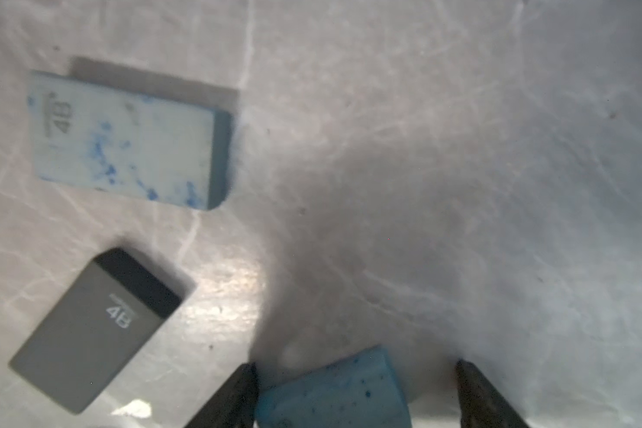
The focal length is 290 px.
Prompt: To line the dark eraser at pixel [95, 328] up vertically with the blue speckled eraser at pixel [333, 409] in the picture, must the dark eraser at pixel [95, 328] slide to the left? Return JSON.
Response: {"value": "no"}

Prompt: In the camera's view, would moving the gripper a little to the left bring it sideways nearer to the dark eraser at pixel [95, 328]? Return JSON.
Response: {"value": "yes"}

